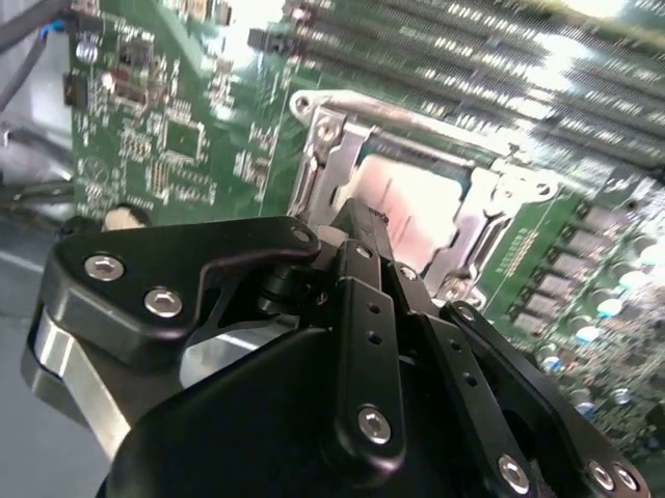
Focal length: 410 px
Q1. If you measured straight from the spot at pixel x=532, y=308 to the spot at pixel x=454, y=180 with a ruler, what would you get? No need to be exact. Reply in plain English.
A1. That's roughly 66 mm.

Q2. Could you estimate how far the spot at pixel x=218, y=79 is from the camera? No need to be exact. Reply in plain English.
A2. Around 157 mm.

Q3. Where along the depth axis is the spot at pixel x=587, y=173, counting from the camera? No need to be exact. Reply in plain English.
A3. I'd say 148 mm.

Q4. Tell me the distance between the camera and the spot at pixel x=454, y=180. No need to be exact. Reply in plain English.
A4. Roughly 152 mm from the viewpoint.

Q5. Which lies at the greater depth: the spot at pixel x=529, y=70 or the spot at pixel x=326, y=419? Reply in plain English.
A5. It's the spot at pixel x=529, y=70.

Q6. What is the distance between the camera and the spot at pixel x=94, y=181? No need to be exact. Reply in plain English.
A6. Roughly 190 mm.

Q7. Along the viewing direction, how far away is the spot at pixel x=532, y=308? No need to be exact. Reply in plain English.
A7. The spot at pixel x=532, y=308 sits about 170 mm away.

